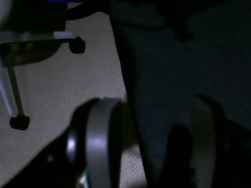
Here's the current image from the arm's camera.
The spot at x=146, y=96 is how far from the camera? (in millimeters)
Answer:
Approximately 277 mm
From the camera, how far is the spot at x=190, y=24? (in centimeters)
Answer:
Approximately 29.2 cm
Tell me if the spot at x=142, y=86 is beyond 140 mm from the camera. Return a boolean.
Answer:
True
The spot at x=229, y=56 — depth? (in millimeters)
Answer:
Approximately 269 mm
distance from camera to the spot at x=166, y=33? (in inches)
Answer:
Approximately 11.7 in
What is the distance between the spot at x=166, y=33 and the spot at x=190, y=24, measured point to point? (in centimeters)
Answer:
Approximately 2.6 cm
